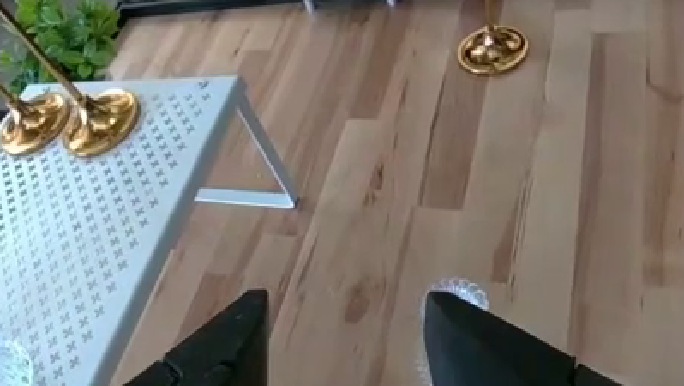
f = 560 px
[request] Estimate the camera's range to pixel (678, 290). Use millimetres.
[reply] Roughly 400 millimetres from the viewpoint.
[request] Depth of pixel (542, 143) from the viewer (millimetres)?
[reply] I'd estimate 505 millimetres.
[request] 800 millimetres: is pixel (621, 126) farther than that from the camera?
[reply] nope
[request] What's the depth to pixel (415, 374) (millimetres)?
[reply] Estimated at 407 millimetres.
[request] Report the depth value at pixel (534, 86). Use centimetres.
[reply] Depth: 54.6 centimetres.
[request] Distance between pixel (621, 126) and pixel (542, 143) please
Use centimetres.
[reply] approx 6.4 centimetres
